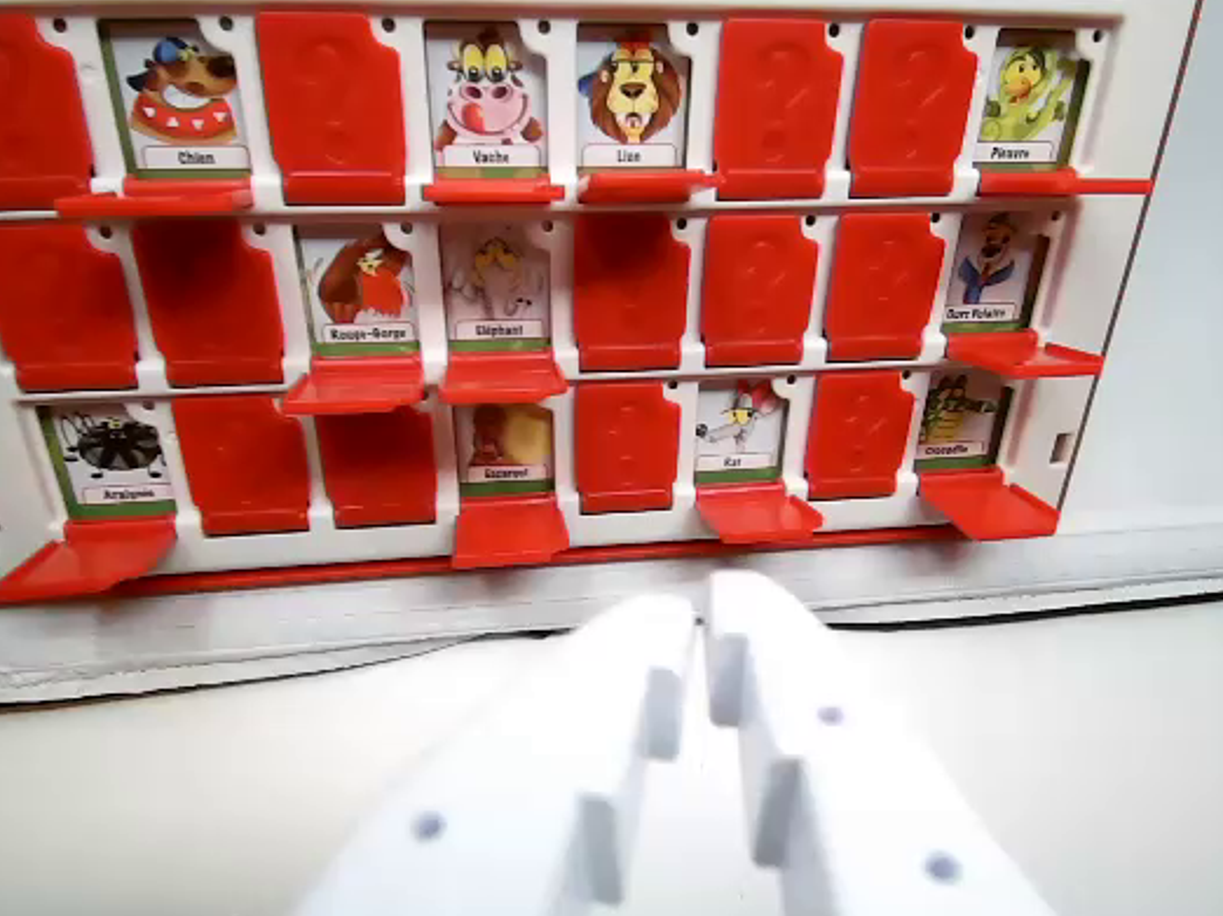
**How wide is the animal card at pixel (741,425), for grasping purposes? (Unit: cm) Number only.**
2.4

**Need depth of the white board at pixel (643,523) from the camera. (Unit: cm) Number only.**
22.4

**In the actual world, the eighth at pixel (987,502) is how far from the animal card at pixel (741,425)? (Unit: cm) Number only.**
7.1

**Compute the depth of the eighth at pixel (987,502) in camera coordinates. (Unit: cm) Number only.**
22.3

